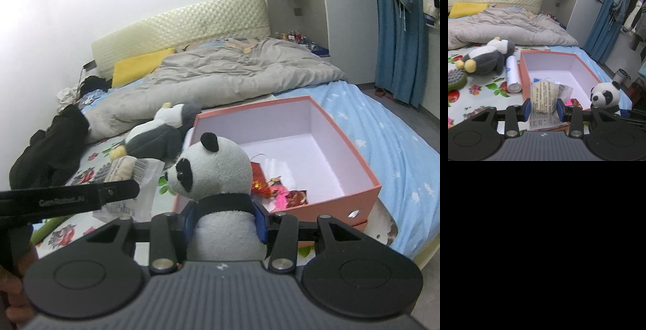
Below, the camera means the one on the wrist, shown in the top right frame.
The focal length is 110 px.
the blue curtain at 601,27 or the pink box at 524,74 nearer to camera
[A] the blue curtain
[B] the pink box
B
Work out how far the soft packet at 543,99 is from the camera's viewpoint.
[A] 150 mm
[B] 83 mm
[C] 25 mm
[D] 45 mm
A
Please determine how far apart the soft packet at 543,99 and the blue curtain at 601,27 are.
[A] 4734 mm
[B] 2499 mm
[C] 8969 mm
B
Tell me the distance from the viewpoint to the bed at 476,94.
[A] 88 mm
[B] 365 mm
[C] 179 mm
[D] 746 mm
B
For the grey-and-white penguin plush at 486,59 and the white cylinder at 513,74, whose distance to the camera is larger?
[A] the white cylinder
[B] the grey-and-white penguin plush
A
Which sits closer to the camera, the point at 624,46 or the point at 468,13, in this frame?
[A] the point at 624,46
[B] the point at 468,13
B
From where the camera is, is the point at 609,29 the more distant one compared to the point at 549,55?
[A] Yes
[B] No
A
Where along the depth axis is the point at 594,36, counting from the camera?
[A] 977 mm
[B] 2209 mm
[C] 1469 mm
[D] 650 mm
B
